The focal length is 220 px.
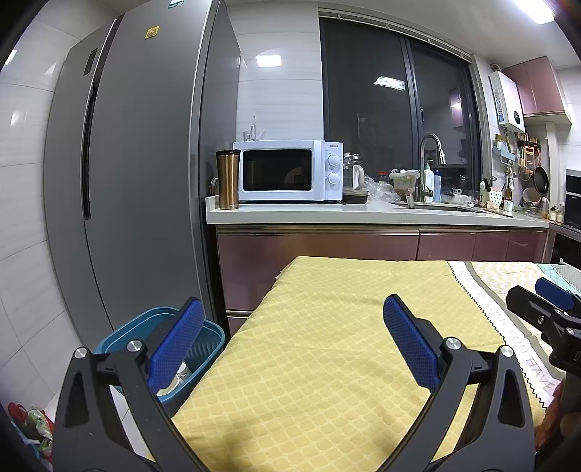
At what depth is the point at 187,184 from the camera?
1.958 ft

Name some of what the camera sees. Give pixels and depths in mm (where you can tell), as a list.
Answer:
- white microwave [287, 171]: 898 mm
- yellow patterned cloth [327, 349]: 234 mm
- counter [363, 214]: 734 mm
- copper tumbler [228, 180]: 735 mm
- blue bin [207, 349]
- tall grey fridge [138, 174]: 579 mm

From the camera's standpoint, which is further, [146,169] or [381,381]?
[146,169]

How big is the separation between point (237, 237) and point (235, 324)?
0.361 m

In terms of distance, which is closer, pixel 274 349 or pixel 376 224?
pixel 274 349

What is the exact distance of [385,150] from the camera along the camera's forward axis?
136.5cm

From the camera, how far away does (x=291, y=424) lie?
13.6 centimetres

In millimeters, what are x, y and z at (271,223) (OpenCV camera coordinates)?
(-70, -44, 736)

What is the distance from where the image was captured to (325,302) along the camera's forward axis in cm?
33.5

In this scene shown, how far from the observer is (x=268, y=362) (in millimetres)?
213

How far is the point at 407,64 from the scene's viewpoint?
1.180m

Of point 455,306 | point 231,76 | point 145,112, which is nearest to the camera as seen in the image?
point 455,306

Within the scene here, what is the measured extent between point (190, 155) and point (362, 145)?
1.136 metres

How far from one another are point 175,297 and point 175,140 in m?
0.517

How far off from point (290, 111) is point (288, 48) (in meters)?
0.478

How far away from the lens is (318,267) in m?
0.472

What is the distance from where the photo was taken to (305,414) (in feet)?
0.481

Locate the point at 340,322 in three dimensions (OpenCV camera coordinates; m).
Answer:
(0.066, 0.117, 0.286)
